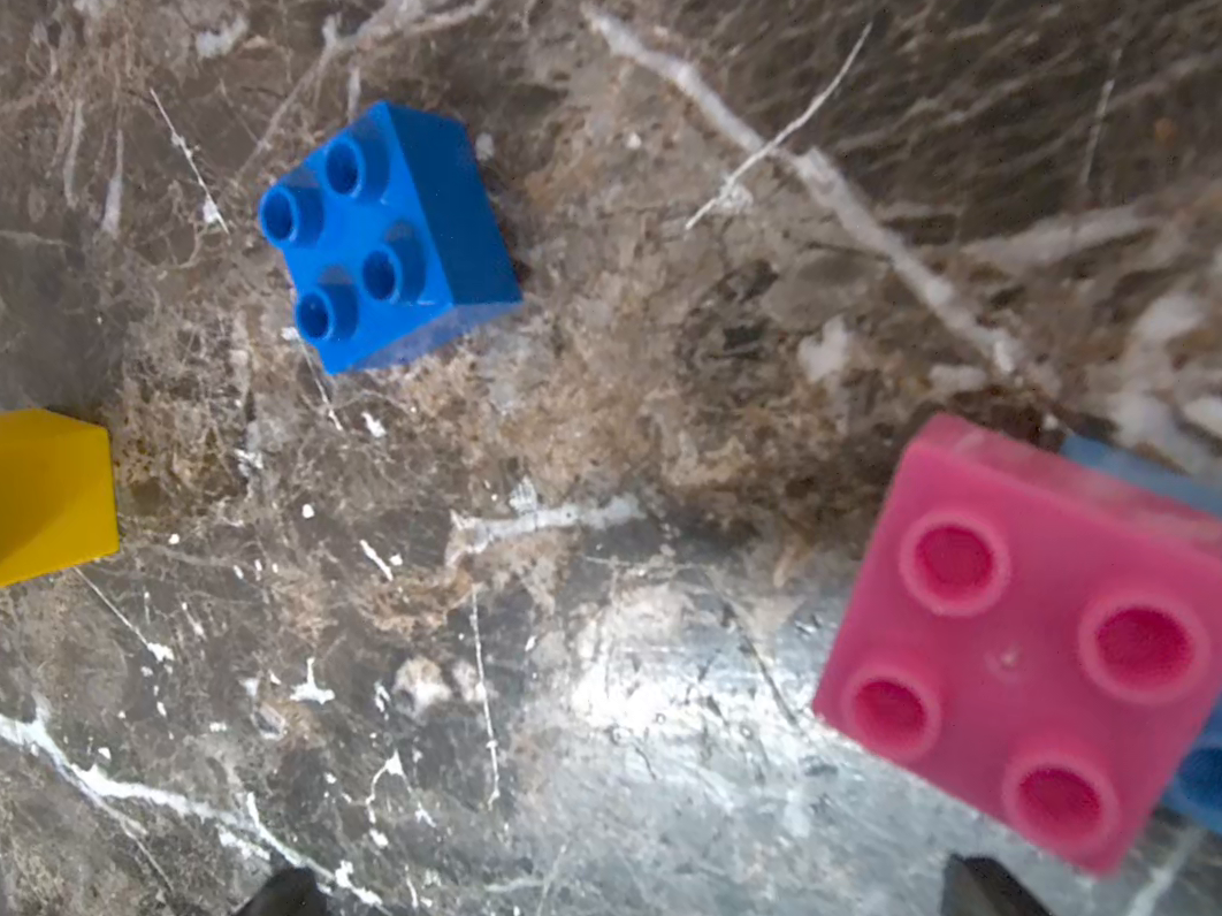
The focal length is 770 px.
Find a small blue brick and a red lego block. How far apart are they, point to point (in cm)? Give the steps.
Small blue brick: pixel (375, 221), depth ≈ 12.3 cm
Red lego block: pixel (1058, 609), depth ≈ 7.1 cm
Offset in the image plane ≈ 9.4 cm
Depth offset = 12.3 - 7.1 = 5.2 cm
Straight-line distance = √(offset in the image plane² + depth offset²) = √(9.4² + 5.2²) = 10.7 cm
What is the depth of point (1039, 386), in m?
0.104
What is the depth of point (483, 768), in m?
0.164
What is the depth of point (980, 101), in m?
0.100
